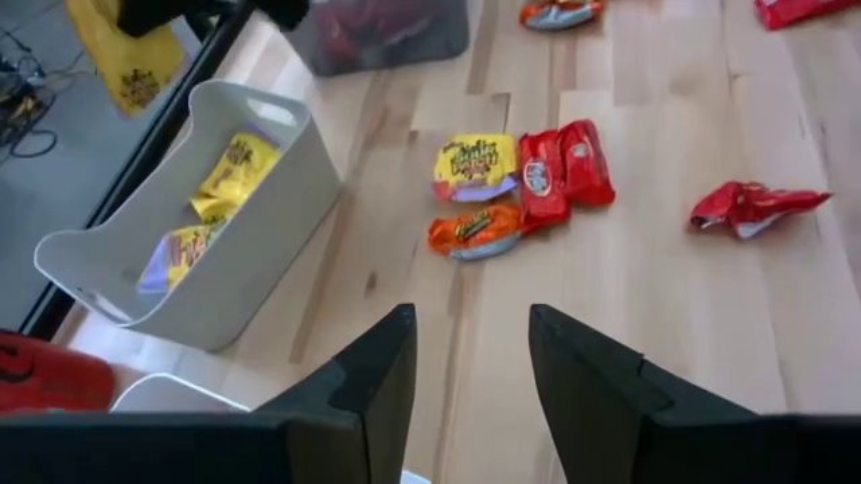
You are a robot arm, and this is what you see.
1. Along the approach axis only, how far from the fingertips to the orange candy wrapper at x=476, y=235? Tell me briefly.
That'd be 19.9 centimetres.
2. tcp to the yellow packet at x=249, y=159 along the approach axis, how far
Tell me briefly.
The yellow packet at x=249, y=159 is 29.1 centimetres ahead.
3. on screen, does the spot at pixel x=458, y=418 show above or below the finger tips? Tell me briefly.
In the photo, the spot at pixel x=458, y=418 is below the finger tips.
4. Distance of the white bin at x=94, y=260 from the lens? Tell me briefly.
Depth: 33.9 centimetres.
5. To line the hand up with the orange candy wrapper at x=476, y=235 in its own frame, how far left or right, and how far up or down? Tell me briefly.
You'd move 1.9 centimetres right and 4.4 centimetres down.
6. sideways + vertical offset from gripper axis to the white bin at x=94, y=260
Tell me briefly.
It's 27.7 centimetres left and 7.0 centimetres down.
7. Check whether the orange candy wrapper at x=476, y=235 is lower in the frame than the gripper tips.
No.
